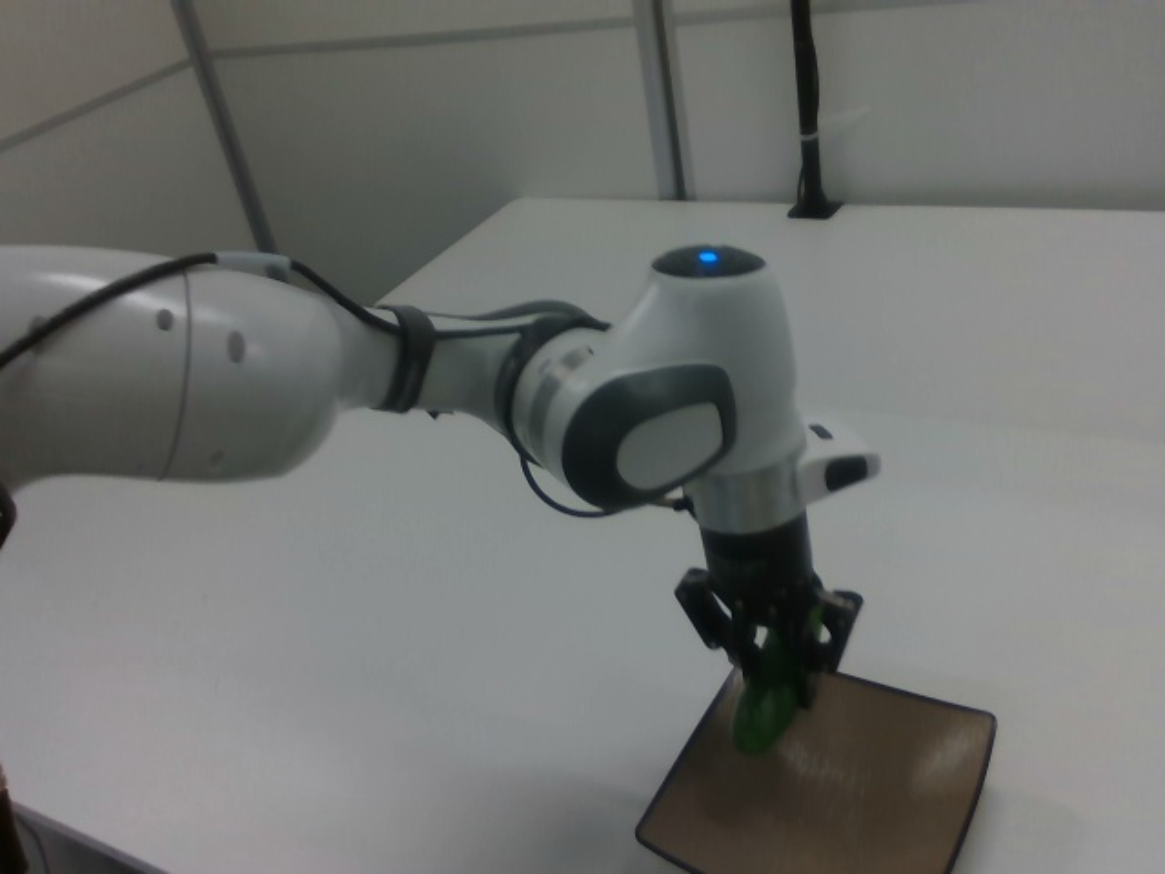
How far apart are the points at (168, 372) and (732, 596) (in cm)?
44.4
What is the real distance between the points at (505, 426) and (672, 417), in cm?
12.9
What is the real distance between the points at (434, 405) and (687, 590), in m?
0.244
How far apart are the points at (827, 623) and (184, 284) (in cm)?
47.8
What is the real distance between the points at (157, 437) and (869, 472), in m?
0.448
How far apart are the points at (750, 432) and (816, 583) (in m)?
0.151
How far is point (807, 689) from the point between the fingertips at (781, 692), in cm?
3.1
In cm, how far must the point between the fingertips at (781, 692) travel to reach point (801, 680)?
3.9
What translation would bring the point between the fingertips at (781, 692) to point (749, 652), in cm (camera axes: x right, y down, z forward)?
-2.6, -3.2, -1.0
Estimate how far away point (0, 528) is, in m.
0.470
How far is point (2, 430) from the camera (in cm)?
47.7
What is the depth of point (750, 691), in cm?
84.1
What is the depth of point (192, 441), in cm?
50.9
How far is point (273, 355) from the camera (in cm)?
51.9
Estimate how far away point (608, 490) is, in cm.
64.3
